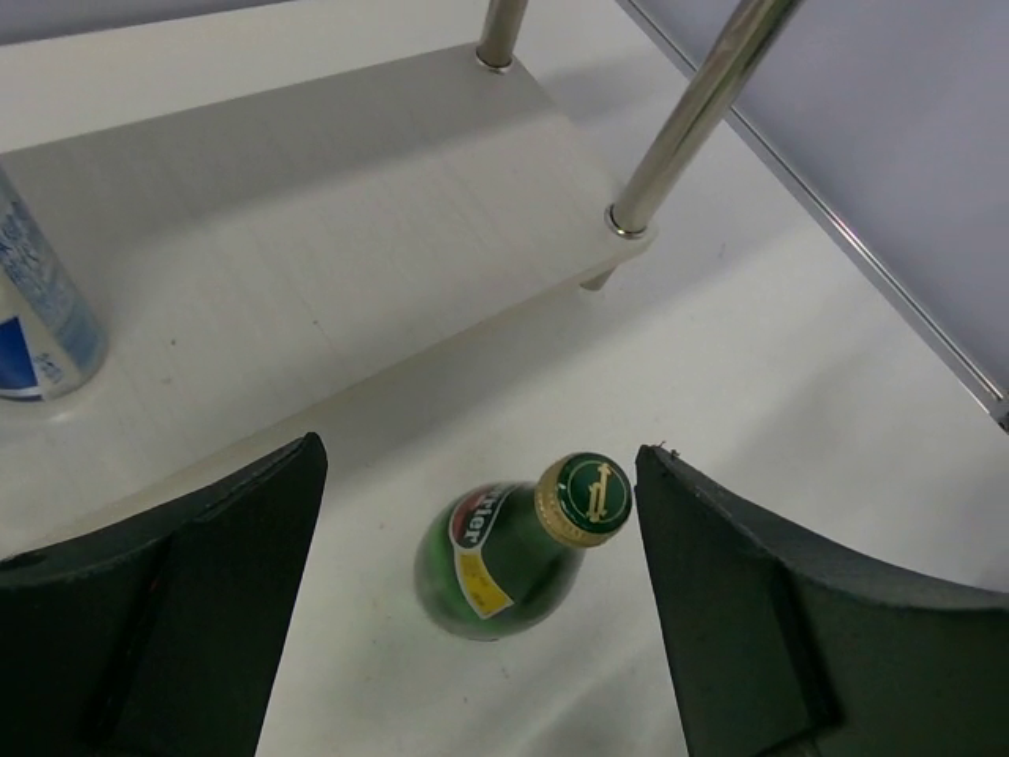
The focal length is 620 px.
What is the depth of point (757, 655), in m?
0.08
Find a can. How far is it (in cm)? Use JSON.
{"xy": [54, 343], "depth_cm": 24.0}
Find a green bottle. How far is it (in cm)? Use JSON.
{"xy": [498, 559], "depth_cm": 22.3}
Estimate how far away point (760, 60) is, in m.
0.30
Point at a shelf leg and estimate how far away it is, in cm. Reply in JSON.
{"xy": [754, 24], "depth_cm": 28.1}
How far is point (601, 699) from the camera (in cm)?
33.7
